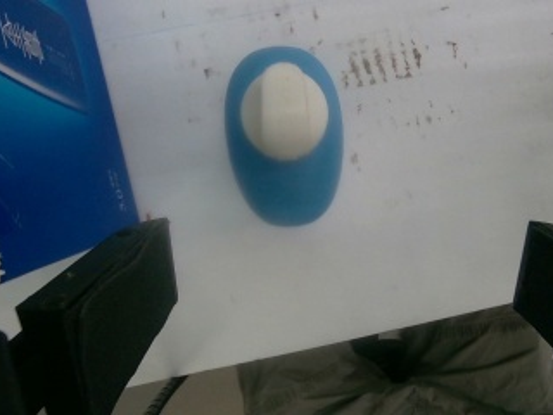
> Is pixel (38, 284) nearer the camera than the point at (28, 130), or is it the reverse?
the point at (28, 130)
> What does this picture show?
It shows a gripper's view of a blue and white oval object on a white surface, with a blue printed item to the left.
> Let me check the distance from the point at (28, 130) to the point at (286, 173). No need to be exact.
approximately 15 cm
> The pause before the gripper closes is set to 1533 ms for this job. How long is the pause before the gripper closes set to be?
The pause is set to 1533 ms.
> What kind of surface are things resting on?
A flat white surface with brown marks
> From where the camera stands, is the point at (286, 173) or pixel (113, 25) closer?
the point at (286, 173)
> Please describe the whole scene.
A blue oval object with a round white part on top sits on a white, stained surface. A blue printed item, like a box or packet, lies at the left, and the black gripper jaws reach in from both sides. Some greenish-grey fabric shows below the edge of the surface.
